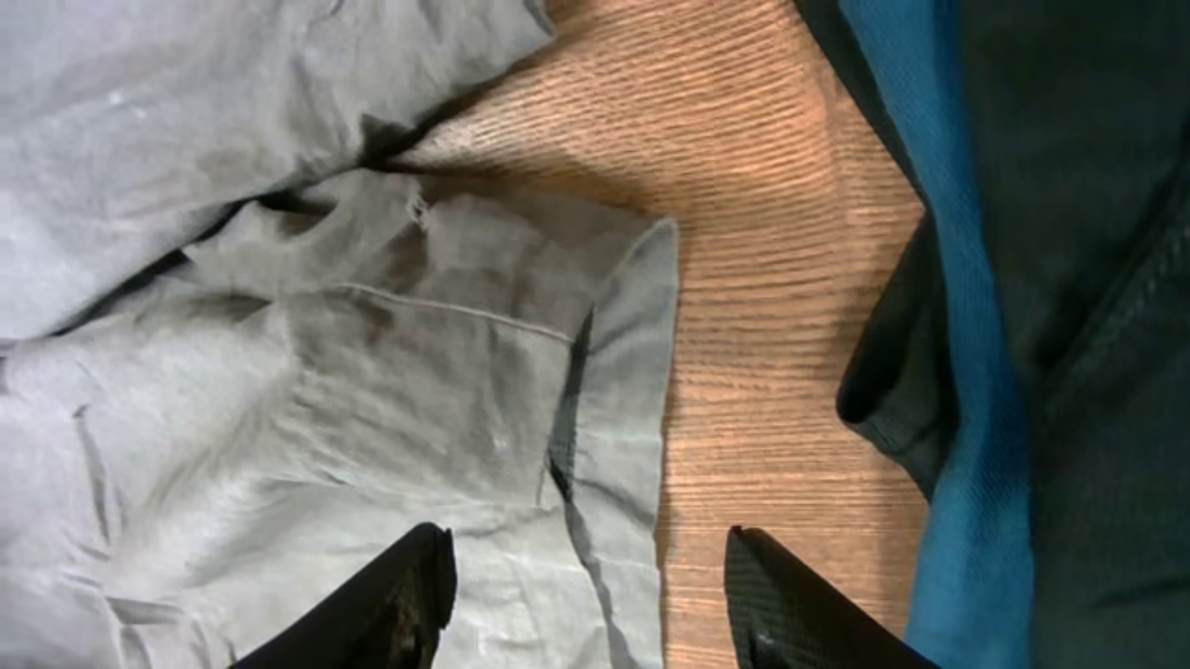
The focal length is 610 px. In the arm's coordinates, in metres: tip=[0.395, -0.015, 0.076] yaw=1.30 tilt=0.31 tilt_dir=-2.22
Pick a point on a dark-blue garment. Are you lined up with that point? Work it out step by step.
Dark-blue garment: pixel (973, 586)
Where the gripper would land: (676, 366)
Error right in the picture ≈ 0.078 m
Error up in the picture ≈ -0.043 m
Picture right, in the arm's axes = (cos(yaw), sin(yaw)) = (cos(1.30), sin(1.30)) = (0.267, 0.964)
Picture up, in the arm's axes = (-sin(yaw), cos(yaw)) = (-0.964, 0.267)
Move = error right * picture right + error up * picture up = 0.078 * (0.267, 0.964) + (-0.043) * (-0.964, 0.267) = (0.062, 0.064) m
Goal = tip + move = (0.395, -0.015) + (0.062, 0.064) = (0.457, 0.049) m
Length of the move = sqrt(0.062^2 + 0.064^2) = 0.089 m
Lined up (within 0.02 m)? 0.089 >= 0.02, so no
